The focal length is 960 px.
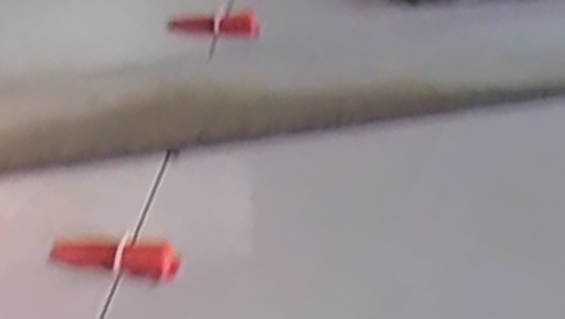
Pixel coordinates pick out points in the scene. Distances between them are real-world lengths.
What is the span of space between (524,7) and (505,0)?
0.019 metres

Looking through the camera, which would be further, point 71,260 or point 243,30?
point 243,30

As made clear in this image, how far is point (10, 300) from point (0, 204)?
3.76 inches

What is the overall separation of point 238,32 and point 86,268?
1.027 feet

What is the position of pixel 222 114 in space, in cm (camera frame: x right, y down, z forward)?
(-4.9, -3.7, 78.1)

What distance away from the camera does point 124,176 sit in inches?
27.88

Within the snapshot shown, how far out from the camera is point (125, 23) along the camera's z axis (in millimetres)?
1676

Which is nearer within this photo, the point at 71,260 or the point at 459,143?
the point at 71,260

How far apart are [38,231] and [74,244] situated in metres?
0.032

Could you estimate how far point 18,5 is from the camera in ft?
6.079

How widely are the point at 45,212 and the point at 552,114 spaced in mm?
453

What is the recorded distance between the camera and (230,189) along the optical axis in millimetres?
743

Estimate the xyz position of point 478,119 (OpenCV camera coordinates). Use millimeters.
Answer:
(166, -34, 823)

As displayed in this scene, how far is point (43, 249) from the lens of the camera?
2.125 ft

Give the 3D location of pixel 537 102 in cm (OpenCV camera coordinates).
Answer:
(22.3, -4.9, 84.9)

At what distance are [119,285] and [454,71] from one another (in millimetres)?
498

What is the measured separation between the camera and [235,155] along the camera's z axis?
0.779m

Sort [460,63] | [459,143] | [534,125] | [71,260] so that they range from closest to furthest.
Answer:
[71,260] < [459,143] < [534,125] < [460,63]

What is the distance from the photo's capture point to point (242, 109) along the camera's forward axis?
76.7 cm

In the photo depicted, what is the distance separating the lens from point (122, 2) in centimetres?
166.8

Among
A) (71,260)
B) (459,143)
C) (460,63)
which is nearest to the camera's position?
(71,260)

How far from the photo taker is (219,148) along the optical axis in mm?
772
